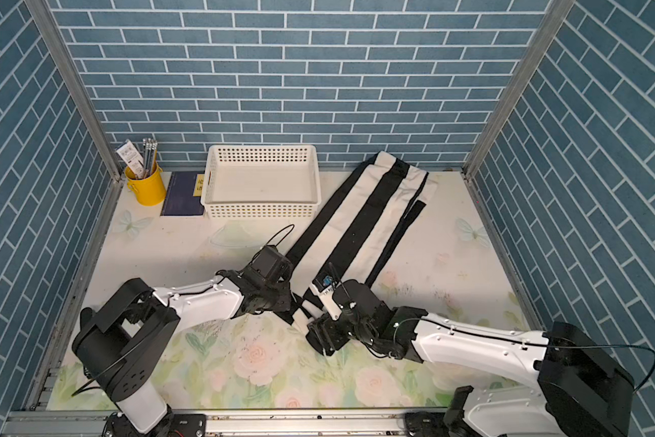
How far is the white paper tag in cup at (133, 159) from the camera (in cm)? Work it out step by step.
Endpoints: (122, 144), (144, 174)
True size ≈ 10.2 cm
Size in the image = √((144 − 122)² + (174 − 144)²) = 37 px
Focal length ≈ 370 px
Distance = focal length × true size ÷ size in the image = 370 × 10.2 ÷ 37 = 102.0 cm
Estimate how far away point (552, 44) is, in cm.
90.7
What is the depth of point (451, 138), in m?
1.184
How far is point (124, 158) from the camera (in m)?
1.056
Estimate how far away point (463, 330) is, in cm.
54.8
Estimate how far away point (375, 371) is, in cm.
83.6
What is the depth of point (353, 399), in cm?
80.0
